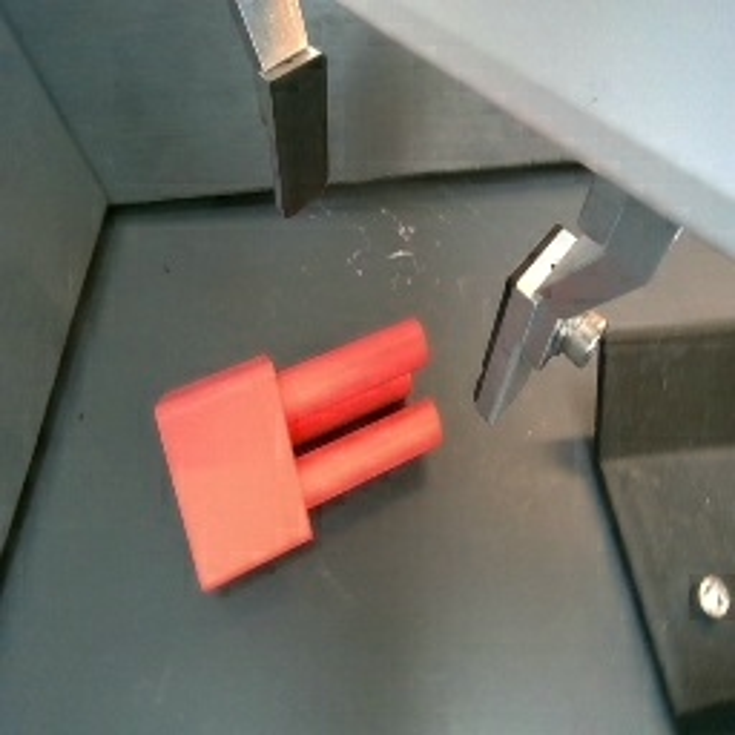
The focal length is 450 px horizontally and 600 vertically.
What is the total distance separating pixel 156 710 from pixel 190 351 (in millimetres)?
123

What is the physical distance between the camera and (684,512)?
0.178m

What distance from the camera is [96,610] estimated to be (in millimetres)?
176

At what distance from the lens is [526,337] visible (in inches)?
4.48

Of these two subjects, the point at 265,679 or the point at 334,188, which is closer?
the point at 265,679

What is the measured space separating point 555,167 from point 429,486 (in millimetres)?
183

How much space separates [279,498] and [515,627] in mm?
96

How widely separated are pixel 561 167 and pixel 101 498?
289 mm

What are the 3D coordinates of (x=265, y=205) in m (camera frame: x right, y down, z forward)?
(-0.058, -0.077, 0.279)

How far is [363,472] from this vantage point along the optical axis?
0.579 feet

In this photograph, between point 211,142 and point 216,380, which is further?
point 211,142

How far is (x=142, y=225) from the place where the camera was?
0.903 ft

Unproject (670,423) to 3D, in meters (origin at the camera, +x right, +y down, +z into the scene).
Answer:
(0.130, 0.017, 0.186)

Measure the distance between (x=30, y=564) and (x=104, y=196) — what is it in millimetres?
165

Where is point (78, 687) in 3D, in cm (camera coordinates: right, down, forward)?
(-10.3, 8.8, 16.4)

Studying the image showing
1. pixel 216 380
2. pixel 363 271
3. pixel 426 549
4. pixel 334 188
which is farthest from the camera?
pixel 334 188

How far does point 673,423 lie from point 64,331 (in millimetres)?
286

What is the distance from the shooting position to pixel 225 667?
0.166 m

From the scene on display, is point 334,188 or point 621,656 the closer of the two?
point 621,656

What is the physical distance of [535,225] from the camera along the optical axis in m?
0.262

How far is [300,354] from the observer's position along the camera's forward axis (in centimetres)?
22.8

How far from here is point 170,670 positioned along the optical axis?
166 mm

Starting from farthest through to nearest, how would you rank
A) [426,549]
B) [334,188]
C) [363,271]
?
[334,188]
[363,271]
[426,549]
